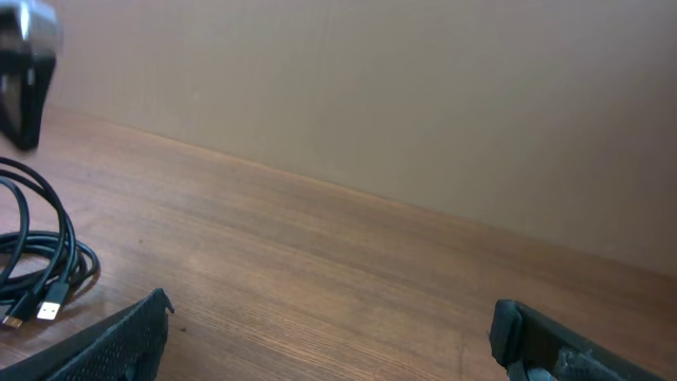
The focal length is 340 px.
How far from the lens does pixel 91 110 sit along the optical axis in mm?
735

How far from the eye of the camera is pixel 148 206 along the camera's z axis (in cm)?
46.5

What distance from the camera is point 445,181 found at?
0.598 metres

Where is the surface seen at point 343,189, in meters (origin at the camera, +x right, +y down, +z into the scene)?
(0.015, 0.001, 0.628)

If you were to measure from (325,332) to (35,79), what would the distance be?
1.025 feet

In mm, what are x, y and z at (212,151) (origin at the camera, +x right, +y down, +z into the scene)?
(-243, -74, 678)

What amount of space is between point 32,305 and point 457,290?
42.5 cm

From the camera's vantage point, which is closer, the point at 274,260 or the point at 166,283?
the point at 166,283

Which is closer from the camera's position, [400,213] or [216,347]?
[216,347]

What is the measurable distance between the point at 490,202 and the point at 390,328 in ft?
1.133

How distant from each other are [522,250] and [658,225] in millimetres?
218

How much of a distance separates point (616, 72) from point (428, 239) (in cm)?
35.5

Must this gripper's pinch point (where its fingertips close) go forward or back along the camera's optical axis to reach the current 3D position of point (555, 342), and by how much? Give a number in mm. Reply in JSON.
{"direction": "back", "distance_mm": 23}

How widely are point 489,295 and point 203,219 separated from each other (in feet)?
1.251

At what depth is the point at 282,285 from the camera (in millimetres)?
376

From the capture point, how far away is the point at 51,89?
0.741 m

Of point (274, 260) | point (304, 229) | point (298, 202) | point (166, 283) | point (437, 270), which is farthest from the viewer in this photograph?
point (298, 202)

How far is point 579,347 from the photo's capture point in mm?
67

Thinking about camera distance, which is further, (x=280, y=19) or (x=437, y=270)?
(x=280, y=19)

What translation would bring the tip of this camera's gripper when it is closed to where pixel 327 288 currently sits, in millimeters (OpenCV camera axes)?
(-8, 76, 288)

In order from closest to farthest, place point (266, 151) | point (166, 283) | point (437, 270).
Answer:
1. point (166, 283)
2. point (437, 270)
3. point (266, 151)

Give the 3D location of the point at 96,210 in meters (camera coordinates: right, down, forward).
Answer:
(-0.308, 0.027, 0.439)

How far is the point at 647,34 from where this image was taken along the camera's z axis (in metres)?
0.458

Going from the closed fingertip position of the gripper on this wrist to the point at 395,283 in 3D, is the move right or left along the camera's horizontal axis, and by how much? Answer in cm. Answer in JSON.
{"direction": "right", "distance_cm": 7.2}

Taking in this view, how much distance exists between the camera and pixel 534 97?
51.8cm

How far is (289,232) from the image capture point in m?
0.472

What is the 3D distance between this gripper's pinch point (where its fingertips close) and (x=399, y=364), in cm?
25.3
